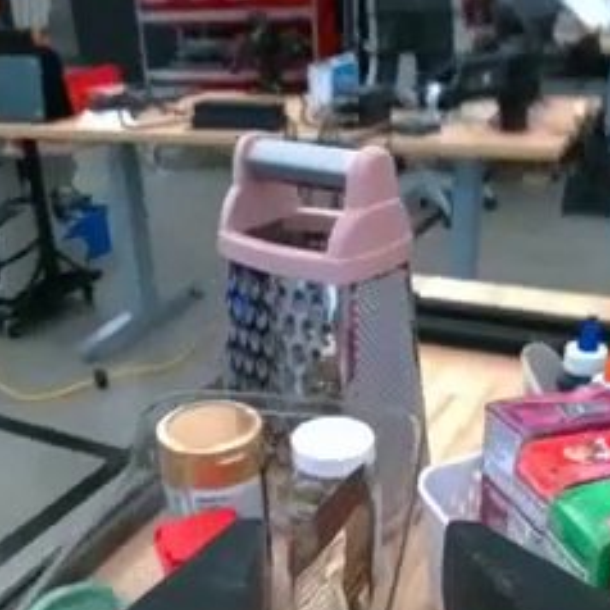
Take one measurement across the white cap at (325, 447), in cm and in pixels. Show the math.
Actual size ~ 4.3 cm
Edges: (290, 447), (372, 447)
Size in pixels = 372 - 290 = 82 px
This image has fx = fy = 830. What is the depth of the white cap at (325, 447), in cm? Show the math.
Depth = focal length * actual size / size in pixels = 830 * 4.3 / 82 = 43.5 cm
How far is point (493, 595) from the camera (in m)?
0.086
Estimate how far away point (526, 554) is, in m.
0.092
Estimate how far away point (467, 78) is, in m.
1.966
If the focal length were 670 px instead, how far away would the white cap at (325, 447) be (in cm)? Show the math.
Depth = focal length * actual size / size in pixels = 670 * 4.3 / 82 = 35.1 cm
